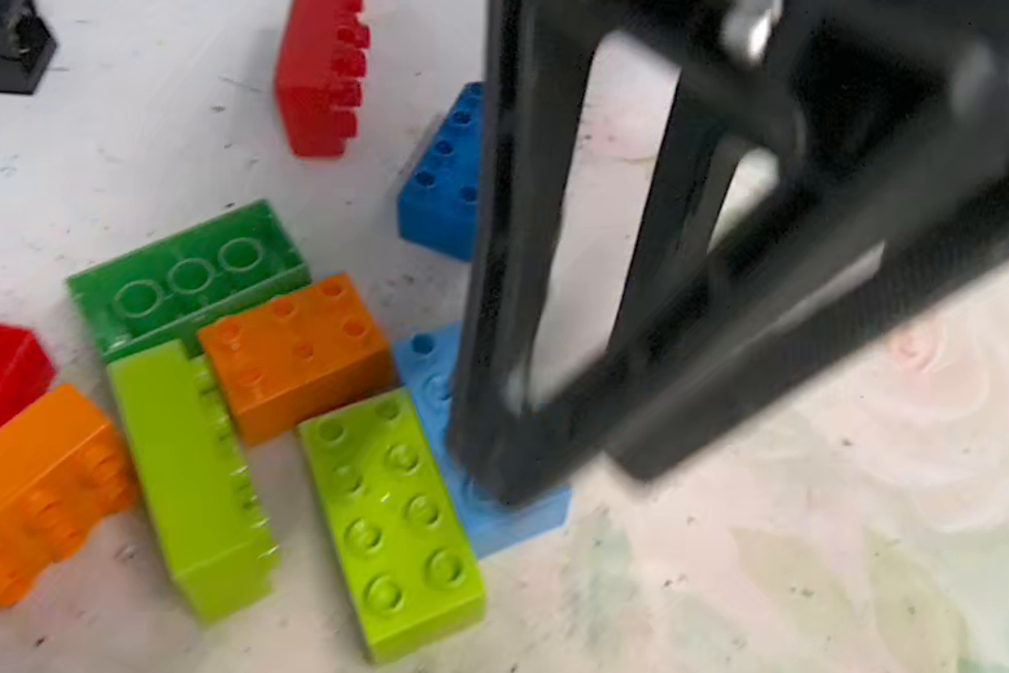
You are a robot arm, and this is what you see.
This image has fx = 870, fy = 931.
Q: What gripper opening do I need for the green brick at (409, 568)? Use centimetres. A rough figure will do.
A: About 3 cm.
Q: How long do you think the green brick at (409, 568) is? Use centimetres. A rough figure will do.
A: About 6 cm.
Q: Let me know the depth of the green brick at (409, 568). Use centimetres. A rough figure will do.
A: About 22 cm.
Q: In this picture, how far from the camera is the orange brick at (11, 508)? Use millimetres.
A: About 213 mm.
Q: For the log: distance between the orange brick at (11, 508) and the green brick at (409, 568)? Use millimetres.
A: About 97 mm.
